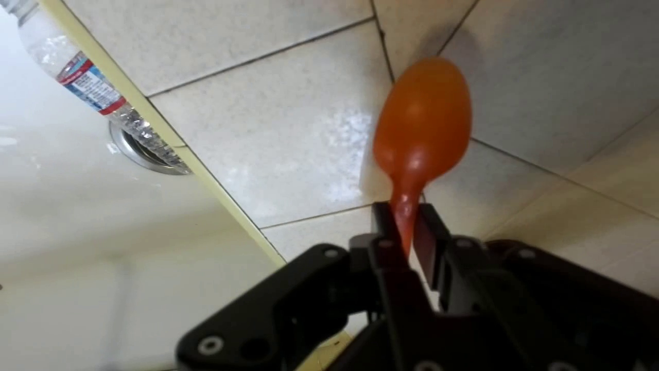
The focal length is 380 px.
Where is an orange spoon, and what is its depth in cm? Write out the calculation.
Position in the image: (425, 115)
Endpoints: (375, 131), (448, 170)
Size in pixels = sqrt((448 - 375)**2 + (170 - 131)**2) = 83 px
Real size ~ 3.4 cm
Depth = focal length * real size / size in pixels = 380 * 3.4 / 83 = 15.6 cm
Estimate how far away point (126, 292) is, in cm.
56.9
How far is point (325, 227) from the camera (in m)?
0.245
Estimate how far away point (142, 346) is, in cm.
51.5
